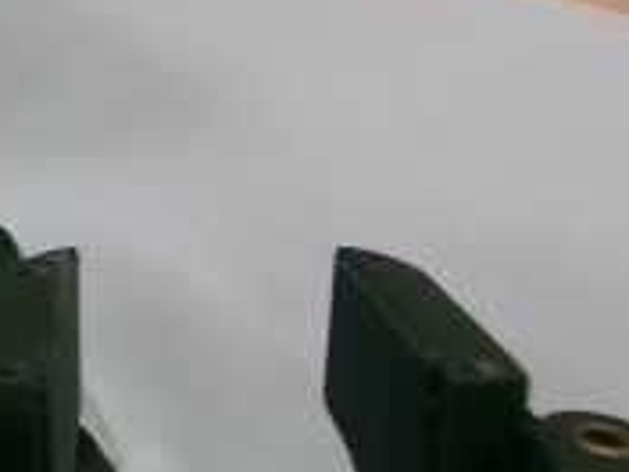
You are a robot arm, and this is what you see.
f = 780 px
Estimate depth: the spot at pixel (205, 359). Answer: 237 mm.
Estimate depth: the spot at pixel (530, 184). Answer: 281 mm.
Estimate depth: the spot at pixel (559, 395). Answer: 224 mm.
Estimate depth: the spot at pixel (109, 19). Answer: 386 mm.
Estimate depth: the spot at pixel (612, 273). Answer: 252 mm.
